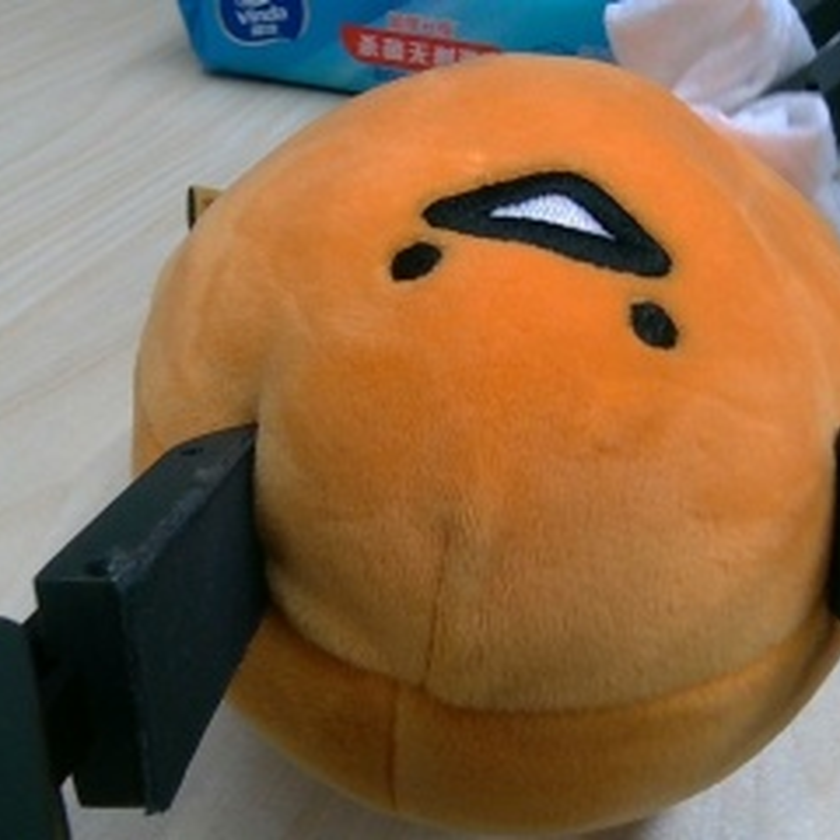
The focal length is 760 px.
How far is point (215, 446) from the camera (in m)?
0.08
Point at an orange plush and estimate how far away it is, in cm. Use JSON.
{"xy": [526, 316], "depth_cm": 7.9}
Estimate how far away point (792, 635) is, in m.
0.09
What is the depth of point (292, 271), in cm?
8.7
